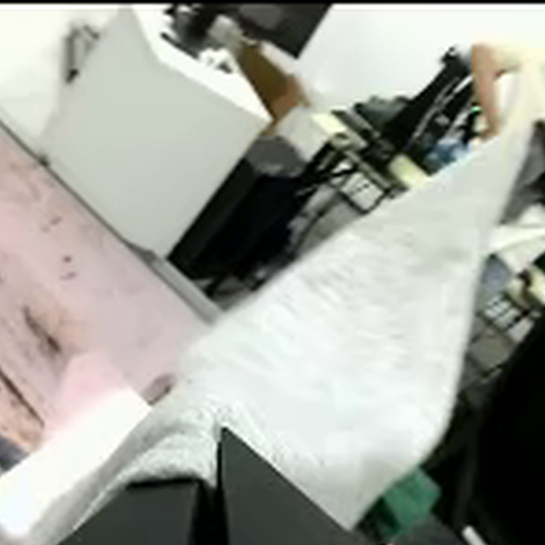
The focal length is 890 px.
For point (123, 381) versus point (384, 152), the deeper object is point (384, 152).
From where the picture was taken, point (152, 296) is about one hundred twenty-nine centimetres away.
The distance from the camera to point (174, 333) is one hundred twenty-five centimetres.
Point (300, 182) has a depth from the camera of three hundred twelve centimetres.
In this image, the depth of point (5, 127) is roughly one hundred thirty-six centimetres.
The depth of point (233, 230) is three hundred seventeen centimetres.
